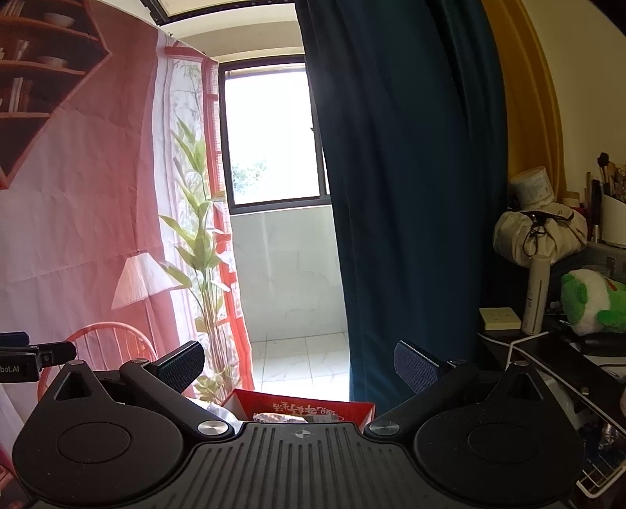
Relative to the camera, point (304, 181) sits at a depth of 214.3 centimeters.
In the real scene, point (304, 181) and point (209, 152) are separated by 122.7 centimeters, point to point.
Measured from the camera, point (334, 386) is 158.0 centimeters away.
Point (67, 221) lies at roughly 48.8 centimeters from the camera.
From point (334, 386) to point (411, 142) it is 144.1 centimeters.
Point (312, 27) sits 44.3 centimeters from the camera.
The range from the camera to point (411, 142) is 42.4 centimeters.
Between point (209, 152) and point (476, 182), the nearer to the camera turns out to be point (476, 182).
